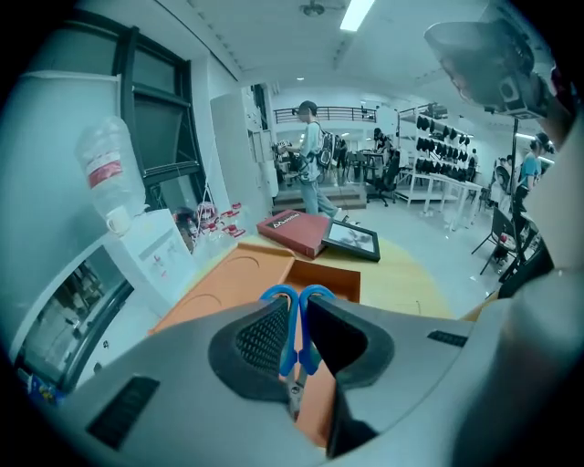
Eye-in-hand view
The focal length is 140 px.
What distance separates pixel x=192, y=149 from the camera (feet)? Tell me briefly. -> Somewhere near 4.3 ft.
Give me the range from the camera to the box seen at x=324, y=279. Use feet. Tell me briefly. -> Approximately 0.9 ft.
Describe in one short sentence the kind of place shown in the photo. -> It is a large, bright indoor workspace with people, chairs and shelving.
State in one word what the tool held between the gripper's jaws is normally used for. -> Cutting
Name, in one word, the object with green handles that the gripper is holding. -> Scissors, but the handles are blue.
